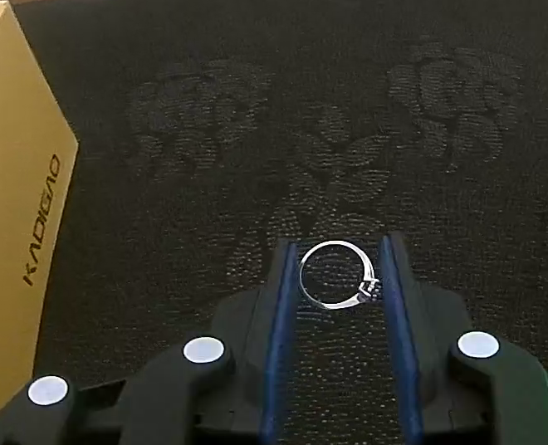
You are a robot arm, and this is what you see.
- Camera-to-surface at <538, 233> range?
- roughly 234 mm
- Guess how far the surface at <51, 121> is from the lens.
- roughly 248 mm
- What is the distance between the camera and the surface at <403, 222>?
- roughly 247 mm
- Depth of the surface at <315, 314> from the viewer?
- roughly 228 mm
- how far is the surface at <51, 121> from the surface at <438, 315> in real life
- roughly 227 mm
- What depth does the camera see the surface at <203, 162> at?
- roughly 276 mm
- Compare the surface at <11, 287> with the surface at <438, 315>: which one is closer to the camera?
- the surface at <438, 315>
